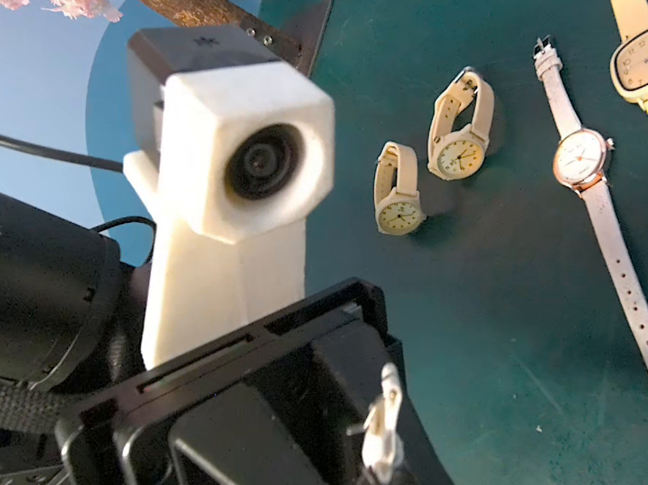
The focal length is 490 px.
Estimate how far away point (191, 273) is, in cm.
14.1
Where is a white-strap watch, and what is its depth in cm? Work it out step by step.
Location: (456, 148)
Edge pixels: (452, 180), (470, 68)
Size in the image = sqrt((470 - 452)^2 + (180 - 68)^2) = 113 px
Actual size ≈ 7.5 cm
Depth = focal length * actual size / size in the image = 490 * 7.5 / 113 = 32.5 cm
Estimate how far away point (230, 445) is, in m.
0.119
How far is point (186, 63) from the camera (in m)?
0.127
